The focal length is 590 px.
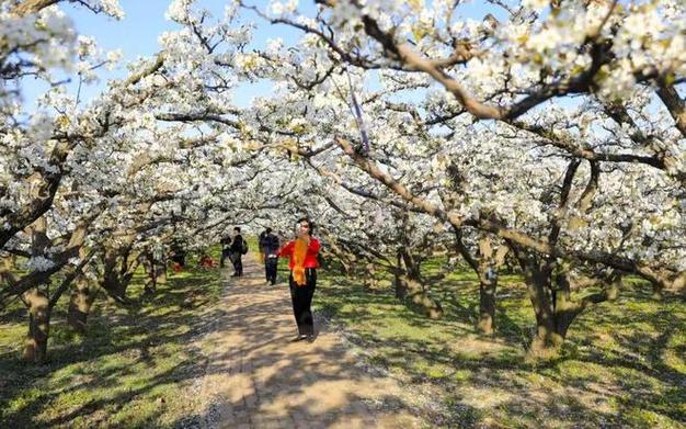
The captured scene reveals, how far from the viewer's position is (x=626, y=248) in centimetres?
1010

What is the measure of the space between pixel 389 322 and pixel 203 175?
677 centimetres

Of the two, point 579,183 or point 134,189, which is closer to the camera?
point 134,189

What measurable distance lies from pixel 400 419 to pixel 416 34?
5662mm

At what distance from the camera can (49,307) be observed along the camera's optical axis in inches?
484

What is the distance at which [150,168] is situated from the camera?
13.4 m

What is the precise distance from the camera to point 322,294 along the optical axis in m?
22.9

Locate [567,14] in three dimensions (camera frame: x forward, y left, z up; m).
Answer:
(3.27, -1.25, 1.11)

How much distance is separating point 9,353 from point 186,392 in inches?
246

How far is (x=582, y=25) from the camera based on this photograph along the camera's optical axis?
3193mm

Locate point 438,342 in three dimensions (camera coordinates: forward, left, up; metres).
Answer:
(13.47, -2.20, -2.95)

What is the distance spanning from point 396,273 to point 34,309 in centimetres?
1128

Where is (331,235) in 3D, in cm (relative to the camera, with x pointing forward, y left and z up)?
(2256, 44, -80)

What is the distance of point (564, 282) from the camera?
1155 centimetres

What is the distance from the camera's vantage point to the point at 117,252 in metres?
15.6

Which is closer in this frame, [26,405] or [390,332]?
[26,405]

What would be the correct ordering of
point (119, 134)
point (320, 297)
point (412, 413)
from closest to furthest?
point (412, 413) < point (119, 134) < point (320, 297)

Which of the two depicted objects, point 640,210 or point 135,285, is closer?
point 640,210

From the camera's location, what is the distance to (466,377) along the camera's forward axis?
10500mm

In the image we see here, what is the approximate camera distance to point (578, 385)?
10.2 meters

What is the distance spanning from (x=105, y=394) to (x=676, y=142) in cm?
1006

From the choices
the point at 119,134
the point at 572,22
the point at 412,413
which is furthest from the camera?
the point at 119,134

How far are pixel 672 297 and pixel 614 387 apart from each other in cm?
1276
